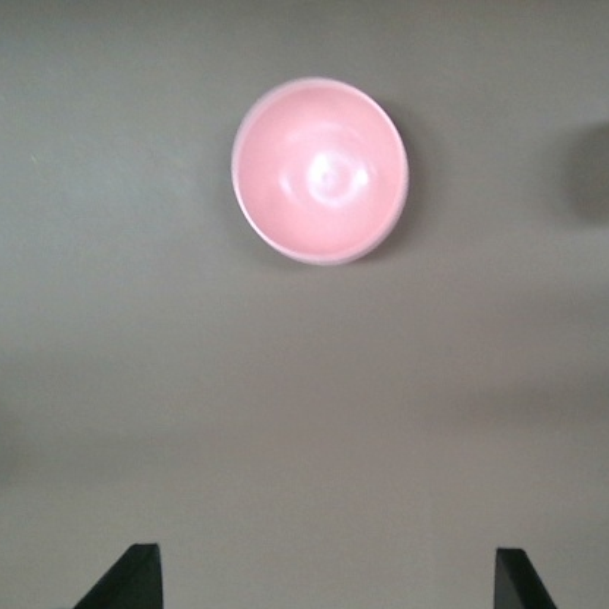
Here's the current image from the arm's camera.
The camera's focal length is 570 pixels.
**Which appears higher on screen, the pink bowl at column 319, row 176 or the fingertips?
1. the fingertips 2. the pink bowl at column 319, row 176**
2

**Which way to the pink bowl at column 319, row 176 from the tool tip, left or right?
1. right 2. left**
2

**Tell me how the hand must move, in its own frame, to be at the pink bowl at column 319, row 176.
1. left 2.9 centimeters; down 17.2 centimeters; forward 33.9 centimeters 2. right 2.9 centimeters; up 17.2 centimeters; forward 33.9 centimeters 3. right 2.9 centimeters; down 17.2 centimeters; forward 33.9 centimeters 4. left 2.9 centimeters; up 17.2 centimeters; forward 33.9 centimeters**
4

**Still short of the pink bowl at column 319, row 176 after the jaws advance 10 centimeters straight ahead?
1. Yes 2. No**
1

